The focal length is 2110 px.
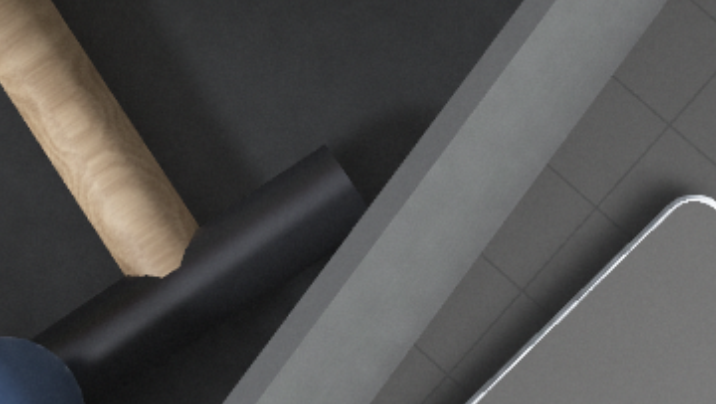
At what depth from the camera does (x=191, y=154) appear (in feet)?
2.023

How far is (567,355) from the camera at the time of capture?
1.955 ft

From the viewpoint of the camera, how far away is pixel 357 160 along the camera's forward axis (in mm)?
613

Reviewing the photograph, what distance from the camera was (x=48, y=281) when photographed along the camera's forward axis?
0.615 m
